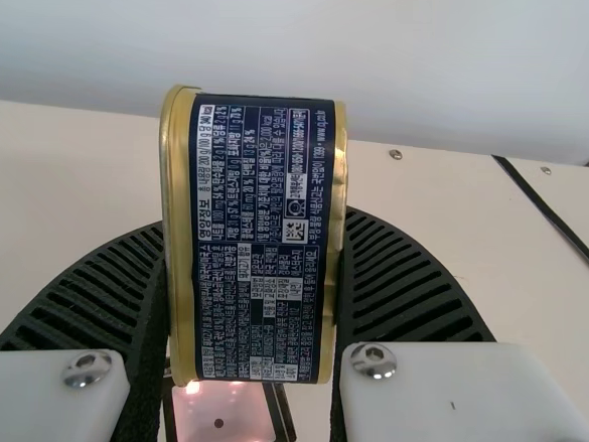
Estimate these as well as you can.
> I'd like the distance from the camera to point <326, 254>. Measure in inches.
4 inches
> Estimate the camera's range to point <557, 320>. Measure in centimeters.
33 centimeters
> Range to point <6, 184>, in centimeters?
22 centimeters
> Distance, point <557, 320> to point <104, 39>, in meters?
0.43 meters
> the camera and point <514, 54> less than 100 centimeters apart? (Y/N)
Y
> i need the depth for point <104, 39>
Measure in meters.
0.29 meters
